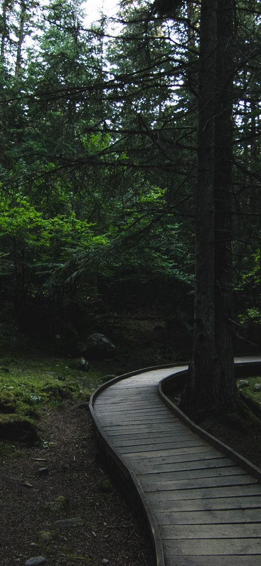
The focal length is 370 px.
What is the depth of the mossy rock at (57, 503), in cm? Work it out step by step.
Edges: (46, 505), (69, 504)
Actual size ≈ 26.7 cm
Size in the image = √((69 − 46)² + (505 − 504)²) = 23 px
Depth = focal length × actual size / size in the image = 370 × 26.7 / 23 = 429.5 cm
